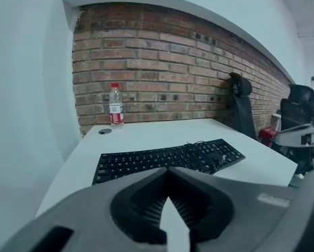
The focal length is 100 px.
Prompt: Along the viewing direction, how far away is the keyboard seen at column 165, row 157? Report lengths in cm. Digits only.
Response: 28.0

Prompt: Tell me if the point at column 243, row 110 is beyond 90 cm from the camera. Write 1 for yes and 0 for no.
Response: 0

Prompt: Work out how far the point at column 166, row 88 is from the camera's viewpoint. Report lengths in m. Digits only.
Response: 0.559

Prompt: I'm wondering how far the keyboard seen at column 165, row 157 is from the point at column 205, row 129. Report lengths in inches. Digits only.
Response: 13.6

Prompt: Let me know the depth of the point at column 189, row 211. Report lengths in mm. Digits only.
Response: 75

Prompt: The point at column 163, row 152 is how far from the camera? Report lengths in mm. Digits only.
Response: 300

